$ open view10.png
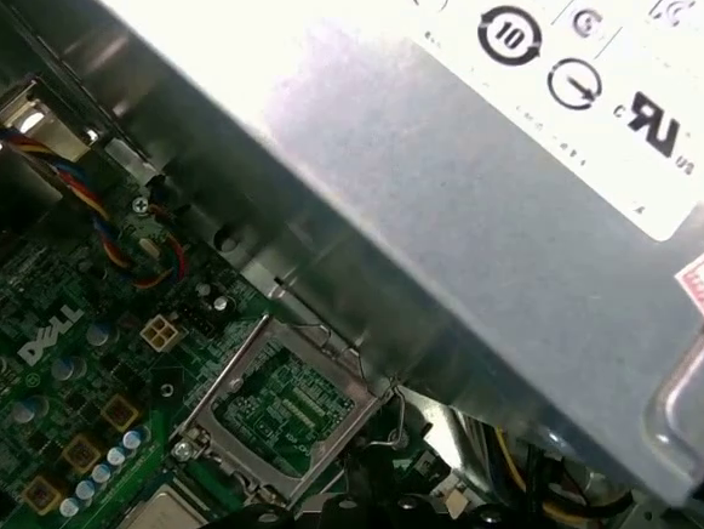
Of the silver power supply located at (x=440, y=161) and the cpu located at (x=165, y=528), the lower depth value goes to the silver power supply.
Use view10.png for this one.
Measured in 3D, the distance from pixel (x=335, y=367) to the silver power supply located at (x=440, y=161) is 142 mm.
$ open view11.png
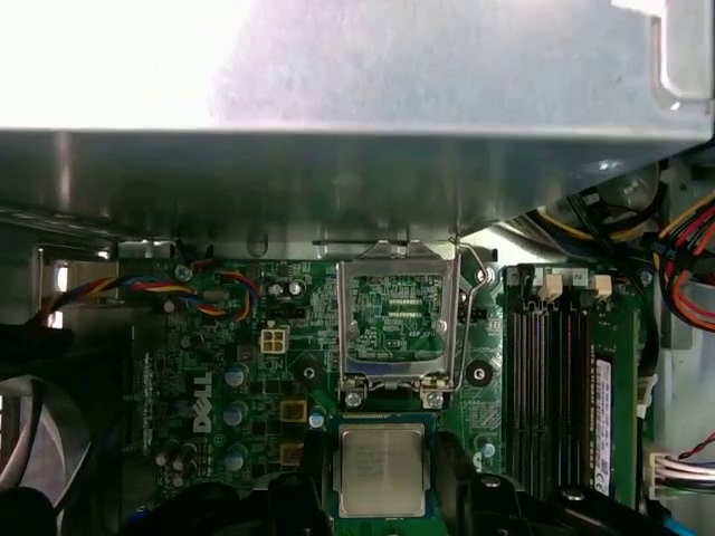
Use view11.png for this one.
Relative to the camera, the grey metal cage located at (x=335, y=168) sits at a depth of 72 mm.
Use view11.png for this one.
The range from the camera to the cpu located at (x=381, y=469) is 151 mm.
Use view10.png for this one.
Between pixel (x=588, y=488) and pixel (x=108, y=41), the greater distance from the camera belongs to pixel (x=588, y=488).
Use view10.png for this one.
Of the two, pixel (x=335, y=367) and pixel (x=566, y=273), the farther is pixel (x=335, y=367).
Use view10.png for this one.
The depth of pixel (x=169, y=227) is 184 mm.
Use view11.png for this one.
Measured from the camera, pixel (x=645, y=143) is 58 mm away.
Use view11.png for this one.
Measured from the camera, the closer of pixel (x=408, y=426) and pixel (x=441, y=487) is pixel (x=441, y=487).
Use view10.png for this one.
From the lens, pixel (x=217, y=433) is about 173 mm away.
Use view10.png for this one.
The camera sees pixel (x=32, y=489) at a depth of 159 mm.
